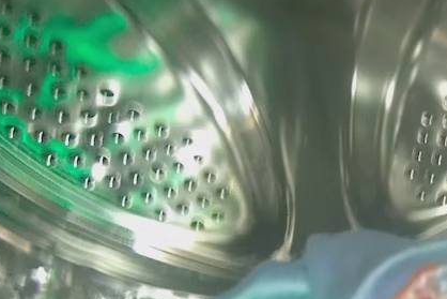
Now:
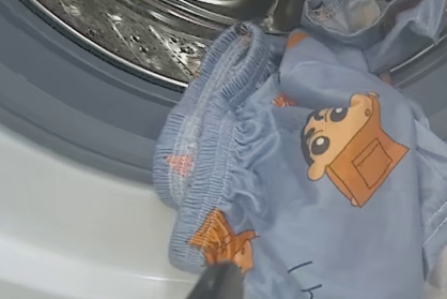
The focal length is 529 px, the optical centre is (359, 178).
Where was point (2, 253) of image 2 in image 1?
out of view
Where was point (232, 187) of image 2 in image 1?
out of view
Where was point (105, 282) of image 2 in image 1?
out of view
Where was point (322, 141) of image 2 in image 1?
out of view
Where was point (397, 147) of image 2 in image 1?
out of view
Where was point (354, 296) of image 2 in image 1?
out of view
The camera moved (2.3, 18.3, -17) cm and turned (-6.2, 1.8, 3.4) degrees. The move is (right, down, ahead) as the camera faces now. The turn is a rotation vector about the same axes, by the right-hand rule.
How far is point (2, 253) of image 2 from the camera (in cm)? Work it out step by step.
Same point in image 1: out of view, so can't triangulate
Estimated depth ≈ 26.1 cm
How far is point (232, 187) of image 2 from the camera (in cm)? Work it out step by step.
Same point in image 1: out of view, so can't triangulate
Estimated depth ≈ 24.0 cm
